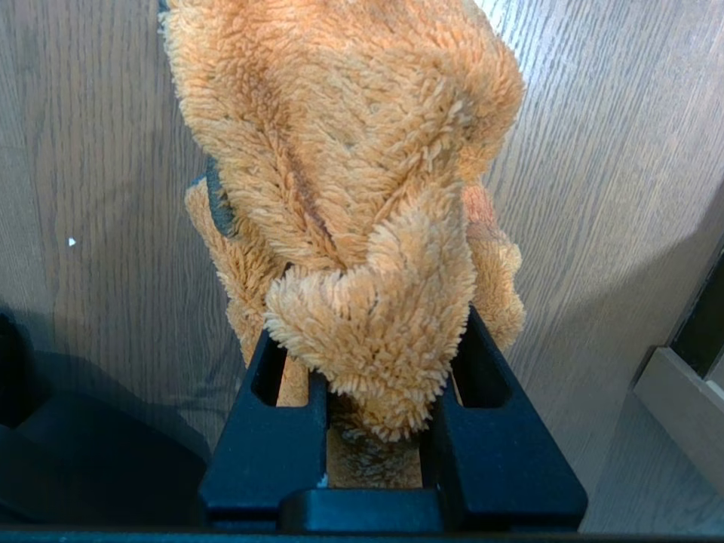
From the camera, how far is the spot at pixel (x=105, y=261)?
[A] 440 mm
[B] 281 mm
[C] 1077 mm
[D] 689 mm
[A] 440 mm
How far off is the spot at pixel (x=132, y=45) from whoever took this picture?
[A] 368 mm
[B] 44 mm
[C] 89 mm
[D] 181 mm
[A] 368 mm
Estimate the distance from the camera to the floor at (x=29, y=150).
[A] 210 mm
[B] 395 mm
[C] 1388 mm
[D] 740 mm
[B] 395 mm
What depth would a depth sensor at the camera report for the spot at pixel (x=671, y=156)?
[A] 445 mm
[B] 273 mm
[A] 445 mm
